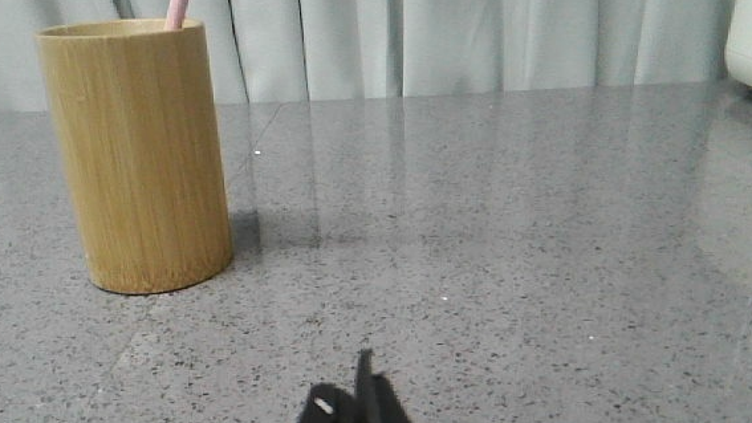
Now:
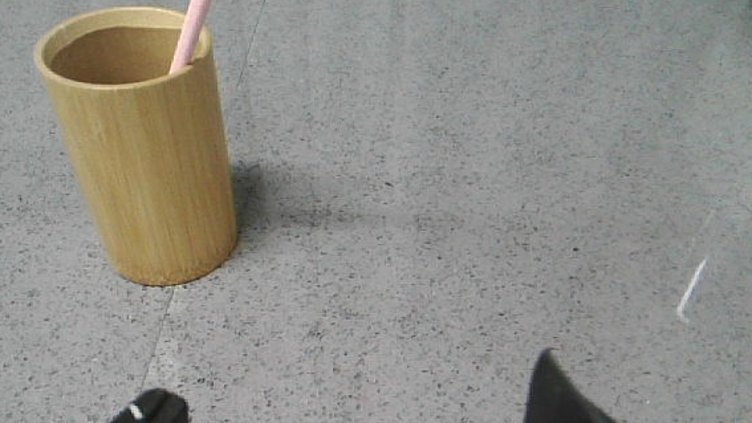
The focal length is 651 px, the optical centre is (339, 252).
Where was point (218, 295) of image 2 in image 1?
[206, 298]
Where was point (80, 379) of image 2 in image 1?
[40, 369]
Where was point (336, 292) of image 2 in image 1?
[336, 290]
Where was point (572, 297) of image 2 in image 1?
[601, 281]
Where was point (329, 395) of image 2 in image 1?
[328, 368]
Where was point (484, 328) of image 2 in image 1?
[506, 308]
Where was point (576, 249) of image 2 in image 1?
[598, 248]
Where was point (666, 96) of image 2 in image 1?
[667, 150]
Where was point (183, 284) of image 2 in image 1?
[169, 292]
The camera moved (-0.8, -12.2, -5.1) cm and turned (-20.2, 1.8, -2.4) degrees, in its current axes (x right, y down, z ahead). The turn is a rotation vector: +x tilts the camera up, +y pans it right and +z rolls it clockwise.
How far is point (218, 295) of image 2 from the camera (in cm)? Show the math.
In image 1: (206, 298)
Lens distortion: small
Without the rotation = (206, 298) rotated by (20.2, -1.8, 2.4) degrees = (182, 56)
Disparity in y = 56 - 295 = -239 px
Pixels from centre = 56 - 252 = -196 px
Depth = (focal length × move down - pixels from centre × move ahead) / disparity = (651 × (-12.2) - (-196) × (-5.1)) / (-239) = (-7942.2 - 999.6) / (-239) = -8941.8 / (-239) = 37.4 cm
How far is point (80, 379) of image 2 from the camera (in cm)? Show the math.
In image 1: (40, 369)
Lens distortion: small
Without the rotation = (40, 369) rotated by (20.2, -1.8, 2.4) degrees = (14, 124)
Disparity in y = 124 - 379 = -255 px
Pixels from centre = 124 - 252 = -128 px
Depth = (focal length × move down - pixels from centre × move ahead) / disparity = (651 × (-12.2) - (-128) × (-5.1)) / (-255) = (-7942.2 - 652.8) / (-255) = -8595 / (-255) = 33.7 cm
